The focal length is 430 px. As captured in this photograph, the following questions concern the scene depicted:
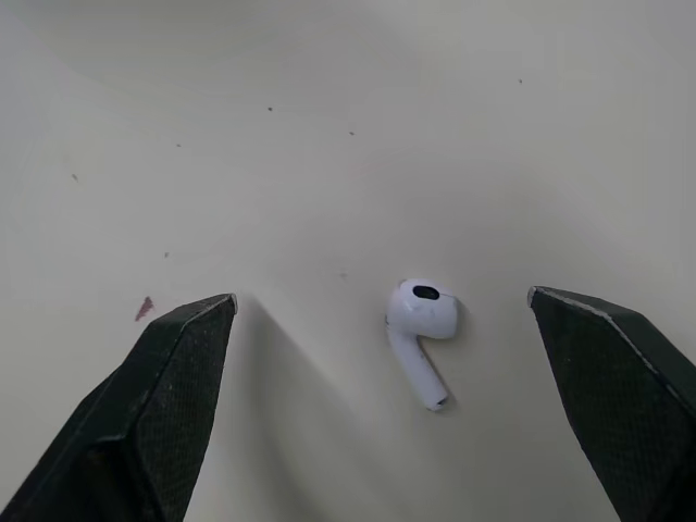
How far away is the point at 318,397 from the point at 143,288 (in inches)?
2.22

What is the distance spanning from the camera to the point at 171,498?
6.6cm

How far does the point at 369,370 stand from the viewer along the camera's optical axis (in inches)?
4.18

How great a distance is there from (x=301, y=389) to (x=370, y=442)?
21mm

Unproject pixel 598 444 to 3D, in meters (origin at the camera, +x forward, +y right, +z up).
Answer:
(0.075, 0.045, -0.033)

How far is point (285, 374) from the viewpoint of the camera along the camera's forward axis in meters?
0.11

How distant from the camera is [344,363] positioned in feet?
0.35

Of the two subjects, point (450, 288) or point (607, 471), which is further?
point (450, 288)

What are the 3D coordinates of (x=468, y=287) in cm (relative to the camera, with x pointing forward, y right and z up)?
(10.9, 3.0, -0.7)

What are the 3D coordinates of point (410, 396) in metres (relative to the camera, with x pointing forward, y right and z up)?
(0.104, 0.015, -0.034)

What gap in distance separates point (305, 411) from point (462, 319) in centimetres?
4.6

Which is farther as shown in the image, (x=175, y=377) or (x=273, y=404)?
(x=273, y=404)

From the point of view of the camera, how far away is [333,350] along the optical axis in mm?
108

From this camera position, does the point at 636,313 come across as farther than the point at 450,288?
No

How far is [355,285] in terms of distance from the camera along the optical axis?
112 mm

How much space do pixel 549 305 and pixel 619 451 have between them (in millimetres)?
33

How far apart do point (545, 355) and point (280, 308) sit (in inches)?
2.67

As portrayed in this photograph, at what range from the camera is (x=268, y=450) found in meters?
0.10

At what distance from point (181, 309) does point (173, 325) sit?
11 millimetres

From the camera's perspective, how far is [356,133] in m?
0.12

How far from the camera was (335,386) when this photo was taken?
0.346ft
